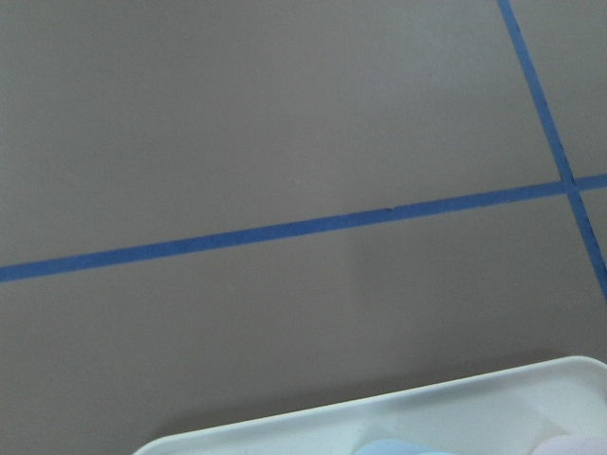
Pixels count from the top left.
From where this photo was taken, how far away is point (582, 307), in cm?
29.2 cm

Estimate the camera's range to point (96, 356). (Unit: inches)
10.4 in

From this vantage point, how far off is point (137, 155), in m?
0.299 m

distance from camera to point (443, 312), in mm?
285 mm

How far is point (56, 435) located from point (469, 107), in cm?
34.5 cm

